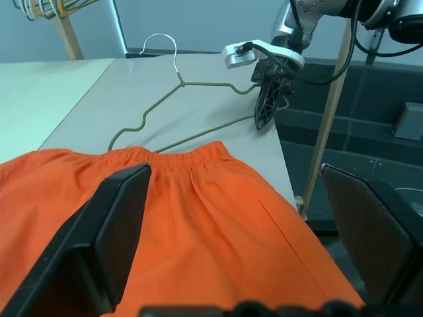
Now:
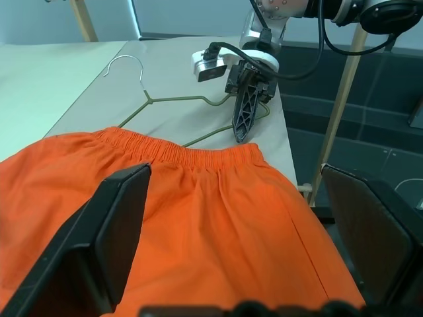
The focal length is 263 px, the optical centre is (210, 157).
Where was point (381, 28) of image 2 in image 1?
moved
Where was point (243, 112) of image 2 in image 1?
moved
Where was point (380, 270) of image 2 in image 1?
on the gripper
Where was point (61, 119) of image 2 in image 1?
[47, 140]
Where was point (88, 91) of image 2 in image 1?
[74, 110]
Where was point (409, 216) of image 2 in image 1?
on the gripper
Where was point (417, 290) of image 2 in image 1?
on the gripper
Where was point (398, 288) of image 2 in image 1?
on the gripper
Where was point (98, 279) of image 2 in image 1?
on the gripper
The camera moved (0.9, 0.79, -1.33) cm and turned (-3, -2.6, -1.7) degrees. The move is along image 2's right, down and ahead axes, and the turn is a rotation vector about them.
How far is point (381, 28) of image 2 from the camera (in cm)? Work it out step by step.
In image 1: it moved, so can't triangulate
Depth by eye ≈ 33.8 cm
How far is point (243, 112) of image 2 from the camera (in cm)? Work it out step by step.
In image 1: it moved, so can't triangulate
Depth by eye ≈ 36.4 cm
